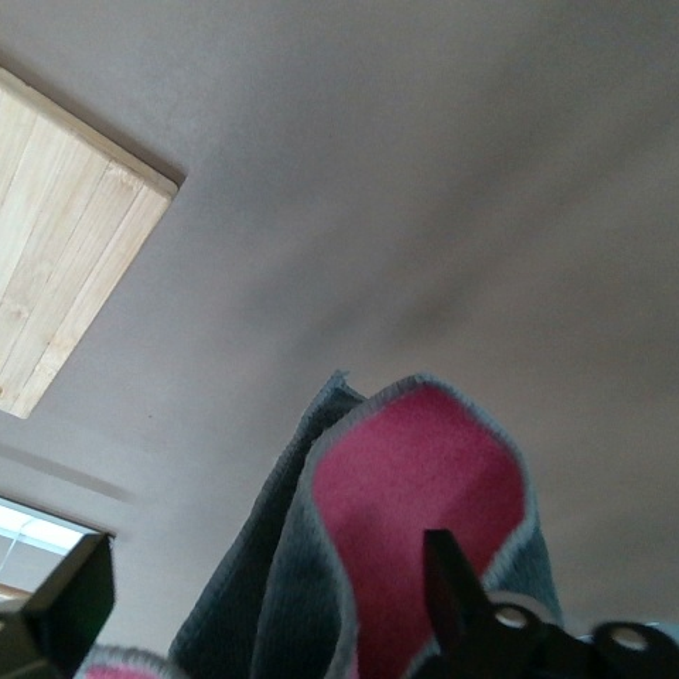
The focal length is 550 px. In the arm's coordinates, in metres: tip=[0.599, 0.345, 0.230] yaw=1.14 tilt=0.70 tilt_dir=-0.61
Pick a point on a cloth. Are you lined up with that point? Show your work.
Cloth: at (313, 594)
Where the gripper would land if it went straight down: (340, 165)
Gap right in the picture ≈ 0.013 m, after correcting for the viewing angle (in raw pixels, the point is left of the landing spot)
Gap up in the picture ≈ -0.030 m
Picture right, in the arm's axes = (cos(yaw), sin(yaw)) = (cos(1.14), sin(1.14)) = (0.418, 0.909)
Picture up, in the arm's axes = (-sin(yaw), cos(yaw)) = (-0.909, 0.418)
Move = gap right × picture right + gap up × picture up = 0.013 × (0.418, 0.909) + (-0.030) × (-0.909, 0.418) = (0.033, -0.001) m
Goal = tip + move = (0.599, 0.345) + (0.033, -0.001) = (0.632, 0.344) m
Distance to move = √(0.033² + (-0.001)²) = 0.033 m
Lined up (within 0.02 m)? 0.033 ≥ 0.02, so no
